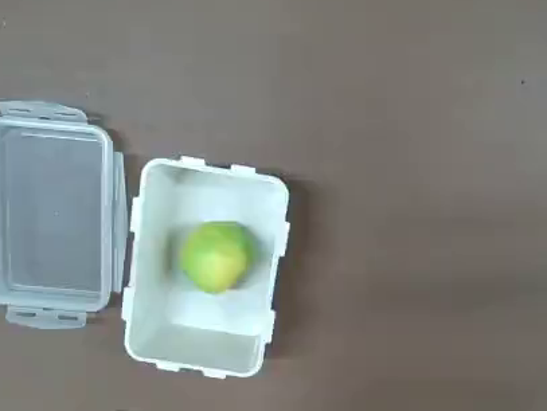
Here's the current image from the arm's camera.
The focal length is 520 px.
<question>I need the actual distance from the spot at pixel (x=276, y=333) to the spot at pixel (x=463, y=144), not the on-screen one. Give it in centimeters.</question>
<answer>roughly 32.8 cm</answer>
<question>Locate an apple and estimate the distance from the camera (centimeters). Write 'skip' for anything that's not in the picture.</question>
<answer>(x=217, y=258), 58.3 cm</answer>
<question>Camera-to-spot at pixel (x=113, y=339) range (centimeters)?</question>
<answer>roughly 67.3 cm</answer>
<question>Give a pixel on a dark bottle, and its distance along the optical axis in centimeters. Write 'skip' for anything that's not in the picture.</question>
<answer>skip</answer>
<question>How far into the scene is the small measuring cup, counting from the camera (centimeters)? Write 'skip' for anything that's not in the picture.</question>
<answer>skip</answer>
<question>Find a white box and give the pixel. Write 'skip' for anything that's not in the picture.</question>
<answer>(x=204, y=364)</answer>
